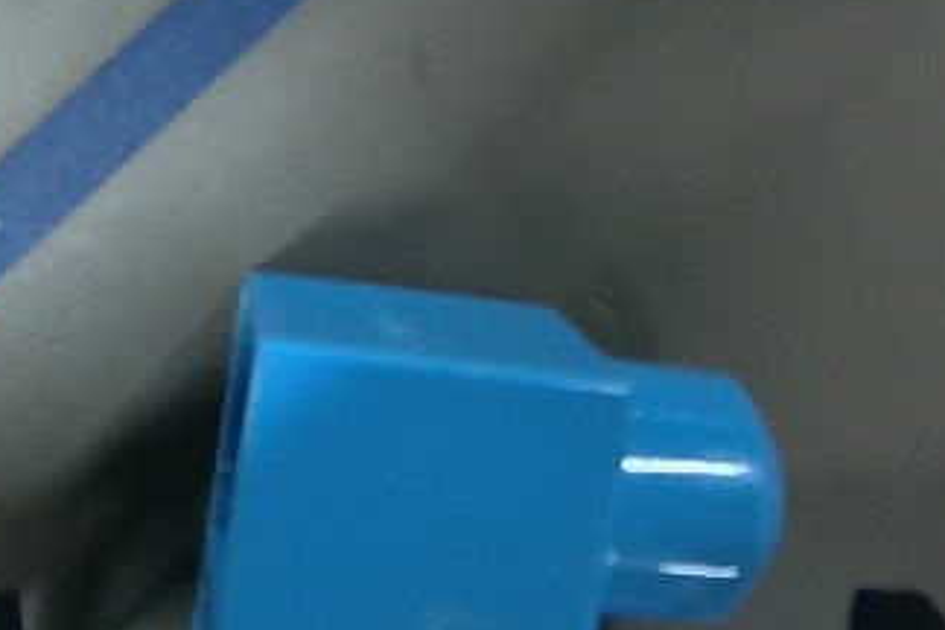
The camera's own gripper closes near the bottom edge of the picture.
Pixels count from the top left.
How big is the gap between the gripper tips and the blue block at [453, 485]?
Roughly 0.038 metres.
